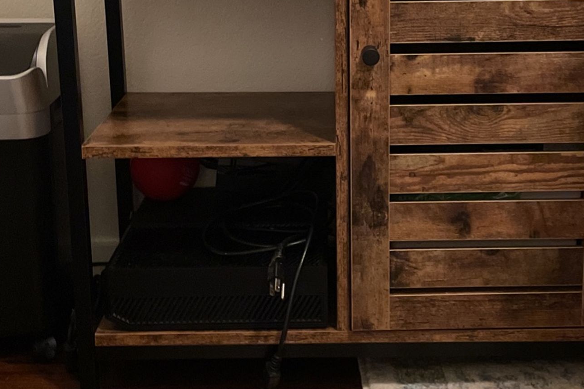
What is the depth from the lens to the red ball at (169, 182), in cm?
201.2
